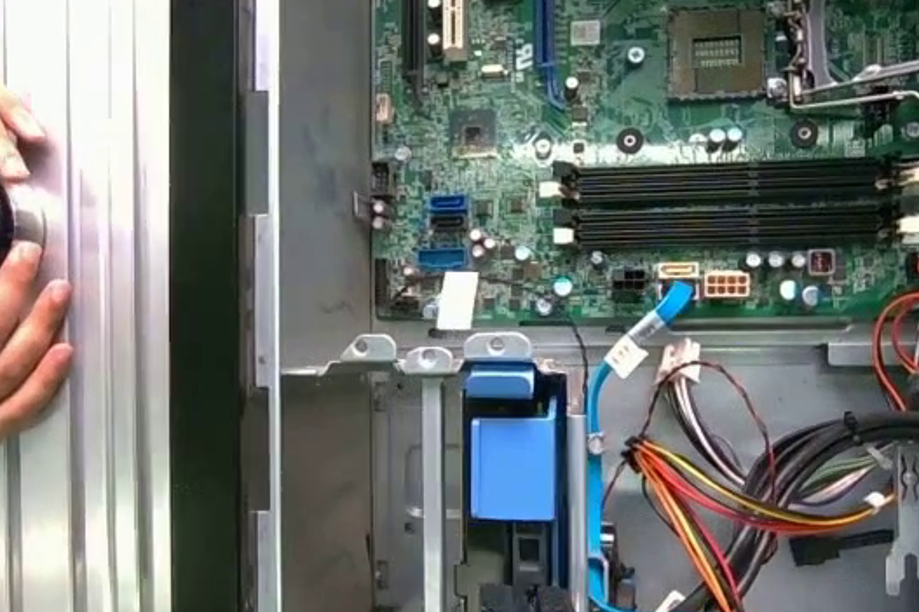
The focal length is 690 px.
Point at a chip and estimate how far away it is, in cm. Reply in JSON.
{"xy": [715, 44], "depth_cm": 30.5}
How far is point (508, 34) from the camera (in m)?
0.320
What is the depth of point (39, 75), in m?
0.375
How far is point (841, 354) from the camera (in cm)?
30.1
